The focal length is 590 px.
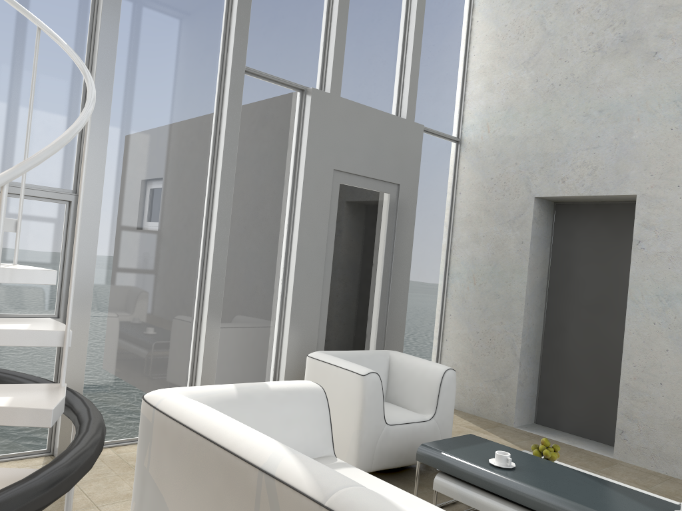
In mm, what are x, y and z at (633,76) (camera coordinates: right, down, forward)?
(2371, -1454, 4785)

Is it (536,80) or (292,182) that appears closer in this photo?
(292,182)

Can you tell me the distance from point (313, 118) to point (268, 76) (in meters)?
0.47

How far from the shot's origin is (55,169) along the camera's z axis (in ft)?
11.7

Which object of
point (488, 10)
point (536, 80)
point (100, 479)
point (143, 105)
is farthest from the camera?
point (488, 10)

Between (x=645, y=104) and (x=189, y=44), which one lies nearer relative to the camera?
(x=189, y=44)

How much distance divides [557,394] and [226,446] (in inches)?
166

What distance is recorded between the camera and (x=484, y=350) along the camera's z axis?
5644 mm

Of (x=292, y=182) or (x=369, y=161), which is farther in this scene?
(x=369, y=161)

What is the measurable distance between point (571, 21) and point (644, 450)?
12.0 ft

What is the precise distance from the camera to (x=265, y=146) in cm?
454

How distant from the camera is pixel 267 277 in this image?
182 inches

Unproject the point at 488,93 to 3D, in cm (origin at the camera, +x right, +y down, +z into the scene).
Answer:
(146, -160, 584)

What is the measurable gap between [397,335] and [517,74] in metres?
2.72

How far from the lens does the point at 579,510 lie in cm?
255

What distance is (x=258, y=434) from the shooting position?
82.3 inches

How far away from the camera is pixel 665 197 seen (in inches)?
178

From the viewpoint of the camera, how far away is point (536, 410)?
557cm

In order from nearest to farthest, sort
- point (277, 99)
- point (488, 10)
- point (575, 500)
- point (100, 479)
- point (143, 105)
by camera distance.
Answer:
point (575, 500), point (100, 479), point (143, 105), point (277, 99), point (488, 10)

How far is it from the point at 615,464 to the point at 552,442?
0.56 meters

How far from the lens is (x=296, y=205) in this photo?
470 centimetres

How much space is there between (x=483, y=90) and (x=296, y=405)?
4.16 metres

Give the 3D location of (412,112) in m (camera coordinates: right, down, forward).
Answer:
(0.66, -1.32, 5.44)
